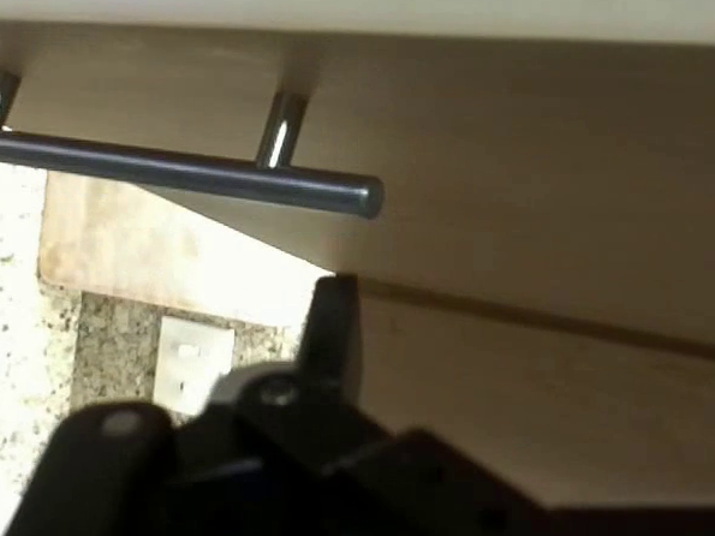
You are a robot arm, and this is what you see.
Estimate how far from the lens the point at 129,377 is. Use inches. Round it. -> ~46 in
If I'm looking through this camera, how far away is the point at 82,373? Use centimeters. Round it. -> ~122 cm
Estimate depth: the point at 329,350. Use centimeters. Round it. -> ~13 cm
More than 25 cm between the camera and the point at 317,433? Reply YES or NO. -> NO
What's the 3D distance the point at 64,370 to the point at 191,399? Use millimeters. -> ~211 mm
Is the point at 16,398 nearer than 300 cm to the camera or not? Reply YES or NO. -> YES
